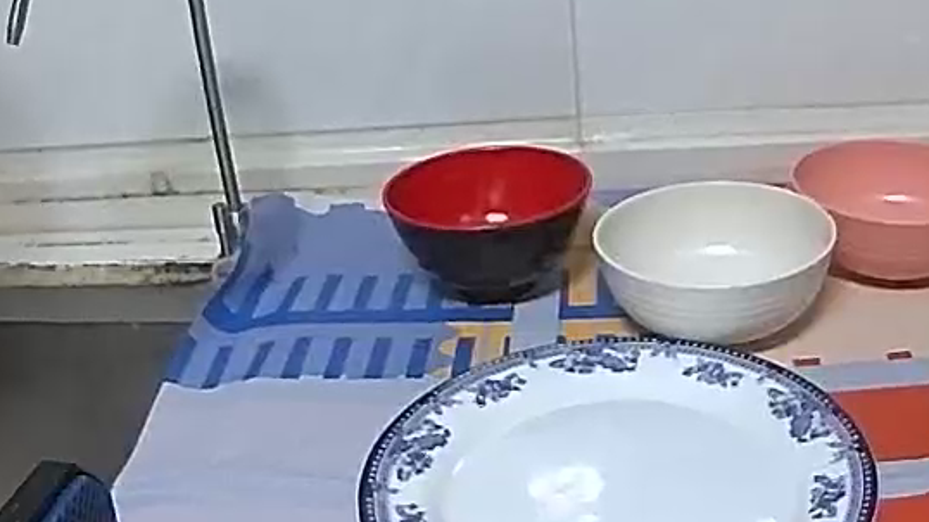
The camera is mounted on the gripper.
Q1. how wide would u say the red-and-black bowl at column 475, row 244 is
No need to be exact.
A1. About 100 millimetres

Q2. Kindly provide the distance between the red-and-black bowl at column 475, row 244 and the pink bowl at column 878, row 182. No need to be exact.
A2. About 268 millimetres

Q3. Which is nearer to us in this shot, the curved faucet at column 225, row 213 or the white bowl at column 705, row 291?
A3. The white bowl

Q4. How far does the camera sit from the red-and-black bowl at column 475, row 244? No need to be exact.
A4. About 568 millimetres

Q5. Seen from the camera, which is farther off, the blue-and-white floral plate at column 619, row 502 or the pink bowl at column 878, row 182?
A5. The pink bowl

